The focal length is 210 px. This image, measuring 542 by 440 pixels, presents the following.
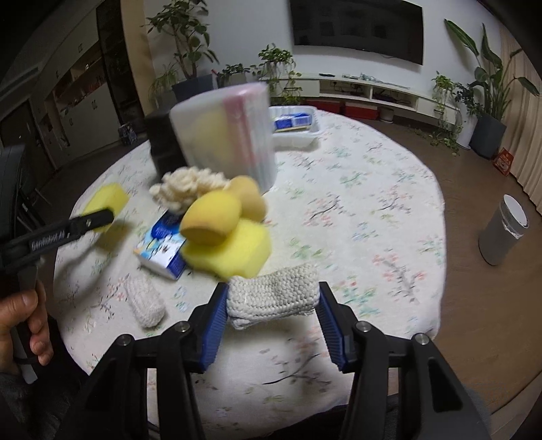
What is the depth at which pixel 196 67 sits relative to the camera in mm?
1502

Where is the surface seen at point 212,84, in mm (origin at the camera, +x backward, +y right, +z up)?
(-1649, -608, 1539)

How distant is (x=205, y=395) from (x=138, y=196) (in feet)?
0.97

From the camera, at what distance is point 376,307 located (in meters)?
0.14

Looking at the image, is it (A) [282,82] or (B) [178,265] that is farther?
(A) [282,82]

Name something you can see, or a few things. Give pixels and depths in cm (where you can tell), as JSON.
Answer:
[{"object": "white knitted cloth", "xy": [274, 294], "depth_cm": 10.3}, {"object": "white tray", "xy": [294, 136], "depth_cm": 29.7}, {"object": "grey waste bin", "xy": [501, 233]}]

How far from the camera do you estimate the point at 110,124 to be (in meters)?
1.89

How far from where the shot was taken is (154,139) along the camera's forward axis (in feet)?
0.75

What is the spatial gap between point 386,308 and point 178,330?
0.15 meters

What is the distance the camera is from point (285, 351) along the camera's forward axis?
131 millimetres

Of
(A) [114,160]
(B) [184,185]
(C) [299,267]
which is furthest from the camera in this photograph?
(A) [114,160]

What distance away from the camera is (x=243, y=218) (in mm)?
186

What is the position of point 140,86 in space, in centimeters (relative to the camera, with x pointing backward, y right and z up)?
(-154.9, -150.2, 169.3)

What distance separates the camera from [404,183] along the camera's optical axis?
243 mm

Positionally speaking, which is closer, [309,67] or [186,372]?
[186,372]

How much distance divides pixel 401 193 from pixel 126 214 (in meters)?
0.39

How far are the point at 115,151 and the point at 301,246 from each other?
9.628ft

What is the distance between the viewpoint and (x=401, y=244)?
18.1 centimetres
